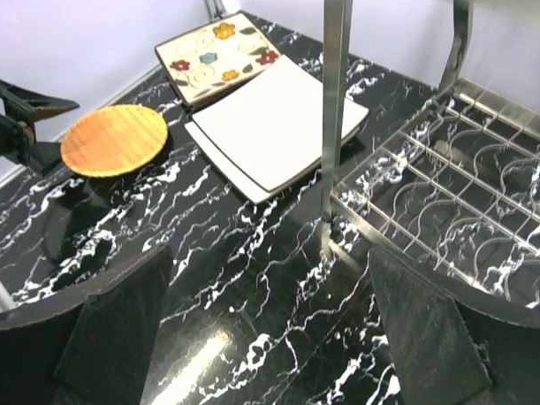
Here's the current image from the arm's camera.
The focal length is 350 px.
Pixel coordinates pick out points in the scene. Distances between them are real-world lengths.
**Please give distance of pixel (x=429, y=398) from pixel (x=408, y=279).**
3.3 centimetres.

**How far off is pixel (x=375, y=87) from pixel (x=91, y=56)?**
56.2 centimetres.

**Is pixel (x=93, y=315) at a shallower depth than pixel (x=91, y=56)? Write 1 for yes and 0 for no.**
1

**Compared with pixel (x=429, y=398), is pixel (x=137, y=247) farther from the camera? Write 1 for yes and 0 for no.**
1

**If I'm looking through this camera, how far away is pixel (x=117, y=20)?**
69.9 centimetres.

